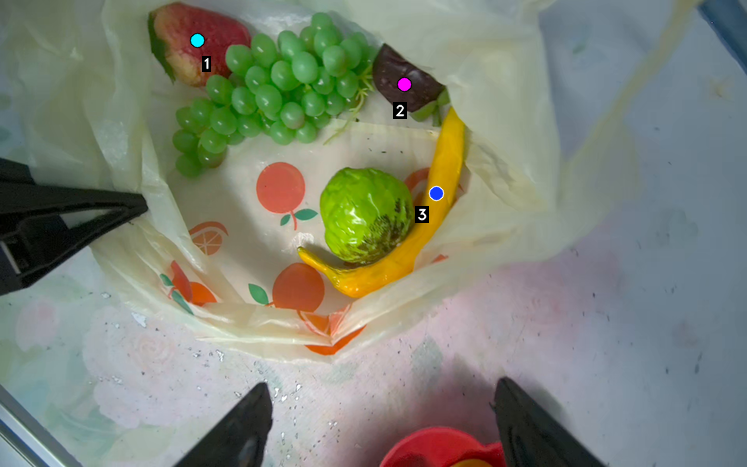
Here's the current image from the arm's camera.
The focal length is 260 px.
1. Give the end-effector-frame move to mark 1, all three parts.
left: 0.132 m / up: 0.126 m / forward: 0.177 m
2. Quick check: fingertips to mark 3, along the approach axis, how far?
about 0.151 m
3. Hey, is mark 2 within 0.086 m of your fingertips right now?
no
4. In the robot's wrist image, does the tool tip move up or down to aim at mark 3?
up
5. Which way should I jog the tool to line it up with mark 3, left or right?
right
